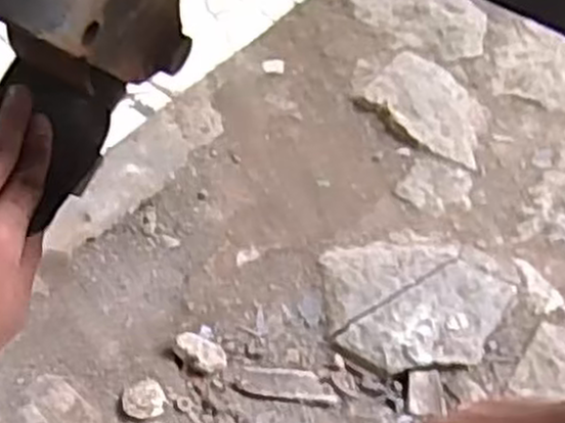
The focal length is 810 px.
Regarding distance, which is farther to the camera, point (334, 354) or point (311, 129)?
point (311, 129)

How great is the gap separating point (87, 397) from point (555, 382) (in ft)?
1.428

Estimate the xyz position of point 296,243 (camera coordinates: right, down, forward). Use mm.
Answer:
(10, 34, 872)

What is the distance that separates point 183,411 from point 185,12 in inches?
21.61

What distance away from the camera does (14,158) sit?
378mm

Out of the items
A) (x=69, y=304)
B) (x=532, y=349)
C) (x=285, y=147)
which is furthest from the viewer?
(x=285, y=147)

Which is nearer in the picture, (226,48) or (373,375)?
(373,375)

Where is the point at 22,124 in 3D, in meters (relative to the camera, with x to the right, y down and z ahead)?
(-0.129, -0.044, 0.391)

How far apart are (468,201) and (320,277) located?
201mm

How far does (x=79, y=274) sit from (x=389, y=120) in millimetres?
404

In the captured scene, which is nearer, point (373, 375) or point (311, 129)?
point (373, 375)

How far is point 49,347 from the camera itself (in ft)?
2.399

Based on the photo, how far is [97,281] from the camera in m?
0.789

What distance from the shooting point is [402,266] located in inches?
34.31

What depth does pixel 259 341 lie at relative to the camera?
2.635 ft

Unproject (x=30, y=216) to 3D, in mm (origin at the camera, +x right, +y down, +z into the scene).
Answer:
(-116, 2, 362)

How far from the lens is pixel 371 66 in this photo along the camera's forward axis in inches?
40.14

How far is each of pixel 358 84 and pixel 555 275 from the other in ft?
0.976

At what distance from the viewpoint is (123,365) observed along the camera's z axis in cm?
73.5

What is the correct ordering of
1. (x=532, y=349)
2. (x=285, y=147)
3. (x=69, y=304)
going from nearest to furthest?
(x=69, y=304) → (x=532, y=349) → (x=285, y=147)

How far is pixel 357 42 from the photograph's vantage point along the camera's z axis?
1043mm

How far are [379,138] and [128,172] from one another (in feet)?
0.959

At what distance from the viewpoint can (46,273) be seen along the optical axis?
30.27 inches
